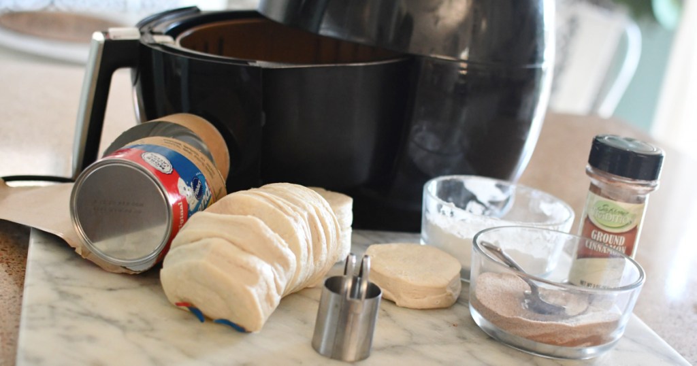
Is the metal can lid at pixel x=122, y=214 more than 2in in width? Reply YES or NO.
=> YES
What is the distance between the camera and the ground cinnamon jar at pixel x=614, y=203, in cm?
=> 76.9cm
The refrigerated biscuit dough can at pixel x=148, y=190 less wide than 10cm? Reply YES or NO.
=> YES
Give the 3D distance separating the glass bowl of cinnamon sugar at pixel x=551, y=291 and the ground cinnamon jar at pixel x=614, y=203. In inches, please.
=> 4.1in
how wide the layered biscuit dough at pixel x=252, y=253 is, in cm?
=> 7.6cm
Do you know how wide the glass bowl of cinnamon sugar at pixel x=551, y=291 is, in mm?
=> 109mm
